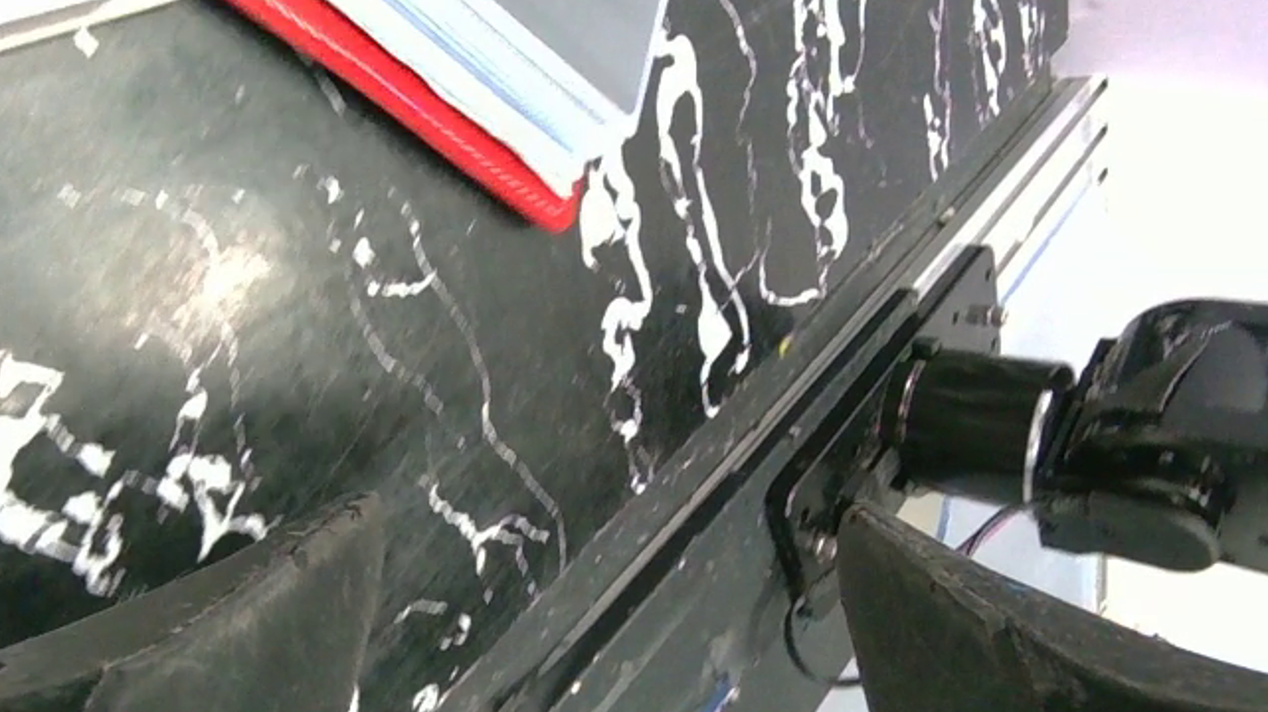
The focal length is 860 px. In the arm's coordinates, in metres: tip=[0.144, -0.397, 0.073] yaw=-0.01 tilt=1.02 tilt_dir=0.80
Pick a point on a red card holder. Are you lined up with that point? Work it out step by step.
Red card holder: pixel (509, 177)
Where the gripper would land, going straight down: (401, 459)
Gap right in the image ≈ 0.023 m
Gap up in the image ≈ 0.061 m
Image right, in the arm's axes = (cos(yaw), sin(yaw)) = (cos(-0.01), sin(-0.01)) = (1.000, -0.010)
Image up, in the arm's axes = (-sin(yaw), cos(yaw)) = (0.010, 1.000)
Move = gap right × image right + gap up × image up = 0.023 × (1.000, -0.010) + 0.061 × (0.010, 1.000) = (0.024, 0.061) m
New position = tip + move = (0.144, -0.397) + (0.024, 0.061) = (0.168, -0.336) m
Length of the move = √(0.024² + 0.061²) = 0.066 m
Lined up (within 0.02 m)? 0.066 ≥ 0.02, so no
